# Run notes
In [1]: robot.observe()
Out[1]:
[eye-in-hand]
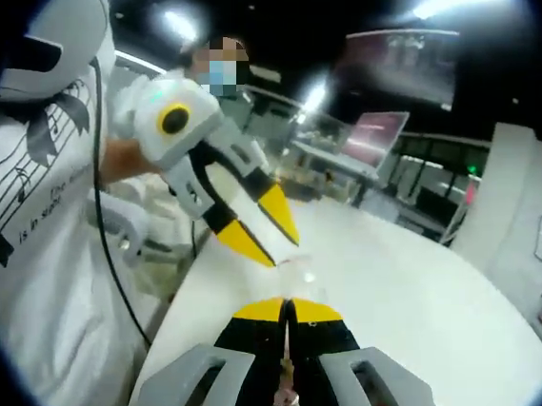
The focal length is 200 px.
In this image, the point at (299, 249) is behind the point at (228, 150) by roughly 96 millimeters.
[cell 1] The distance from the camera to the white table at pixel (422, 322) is 173 millimeters.
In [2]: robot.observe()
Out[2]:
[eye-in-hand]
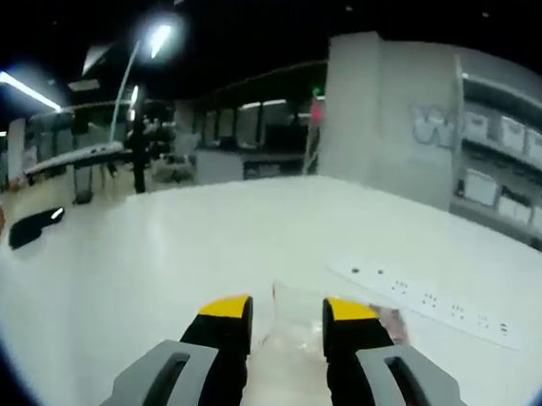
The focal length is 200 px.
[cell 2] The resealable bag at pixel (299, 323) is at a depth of 149 millimeters.
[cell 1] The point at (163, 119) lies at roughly 126 millimeters from the camera.
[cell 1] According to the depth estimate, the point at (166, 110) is 123 millimeters from the camera.
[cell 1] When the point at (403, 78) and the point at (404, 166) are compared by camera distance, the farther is the point at (404, 166).
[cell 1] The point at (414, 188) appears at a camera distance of 3159 millimeters.
